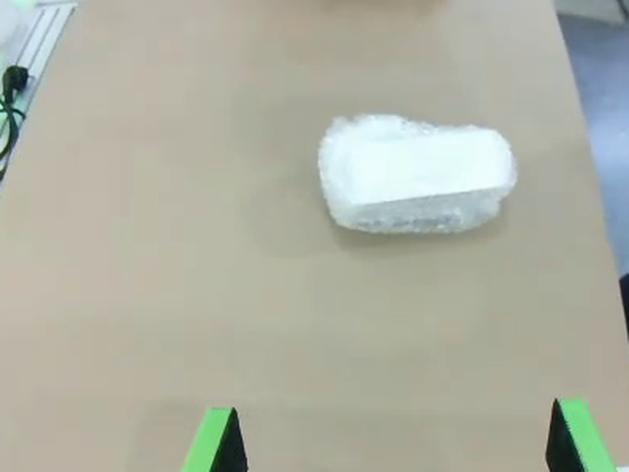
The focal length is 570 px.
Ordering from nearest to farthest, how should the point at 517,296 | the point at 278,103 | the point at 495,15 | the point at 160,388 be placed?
the point at 160,388, the point at 517,296, the point at 278,103, the point at 495,15

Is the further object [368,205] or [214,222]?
[214,222]

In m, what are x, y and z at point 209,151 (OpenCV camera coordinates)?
(-0.100, -0.080, 0.541)

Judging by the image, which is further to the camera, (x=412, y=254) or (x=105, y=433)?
(x=412, y=254)

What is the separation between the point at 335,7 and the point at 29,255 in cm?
42.7

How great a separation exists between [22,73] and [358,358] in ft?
2.146

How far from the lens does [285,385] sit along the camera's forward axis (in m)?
0.436

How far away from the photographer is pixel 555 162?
0.530 metres

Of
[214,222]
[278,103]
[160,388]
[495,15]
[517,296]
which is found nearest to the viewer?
[160,388]

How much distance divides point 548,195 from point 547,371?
0.565 ft

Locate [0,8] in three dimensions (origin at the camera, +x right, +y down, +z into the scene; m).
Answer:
(-0.510, -0.360, 0.780)

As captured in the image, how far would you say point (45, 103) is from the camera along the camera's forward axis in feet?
1.903

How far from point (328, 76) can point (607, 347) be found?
14.90 inches

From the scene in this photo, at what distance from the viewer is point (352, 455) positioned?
0.409 m

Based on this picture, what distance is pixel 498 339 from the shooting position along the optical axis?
0.448 meters

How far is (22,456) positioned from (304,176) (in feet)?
1.144

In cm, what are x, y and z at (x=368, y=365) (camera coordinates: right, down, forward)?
(4.1, 10.1, 44.2)

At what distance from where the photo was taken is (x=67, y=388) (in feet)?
1.431

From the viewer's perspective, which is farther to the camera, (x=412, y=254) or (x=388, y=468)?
(x=412, y=254)

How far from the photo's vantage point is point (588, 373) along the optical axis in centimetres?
43.0

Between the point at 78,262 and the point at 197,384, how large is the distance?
16.0 centimetres

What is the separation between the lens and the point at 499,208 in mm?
506

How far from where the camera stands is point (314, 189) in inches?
20.43
